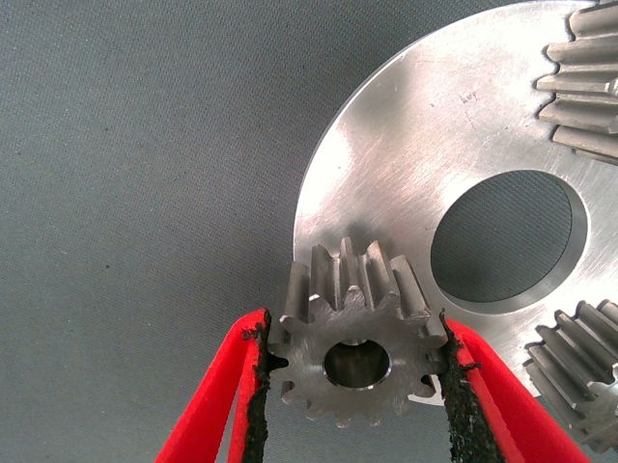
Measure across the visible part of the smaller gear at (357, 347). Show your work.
Physical span ≈ 4.1 cm
Edges: (336, 420), (385, 257)
Apparent span = √((385 - 336)² + (420 - 257)²) = 170 px
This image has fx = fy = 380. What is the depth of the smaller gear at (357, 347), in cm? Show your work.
Distance from the camera = focal length × physical span / apparent span = 380 × 4.1 / 170 = 9.2 cm
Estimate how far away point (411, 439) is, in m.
0.17
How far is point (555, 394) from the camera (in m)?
0.12
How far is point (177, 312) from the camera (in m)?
0.14
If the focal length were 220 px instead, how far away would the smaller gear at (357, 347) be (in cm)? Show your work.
Distance from the camera = focal length × physical span / apparent span = 220 × 4.1 / 170 = 5.3 cm
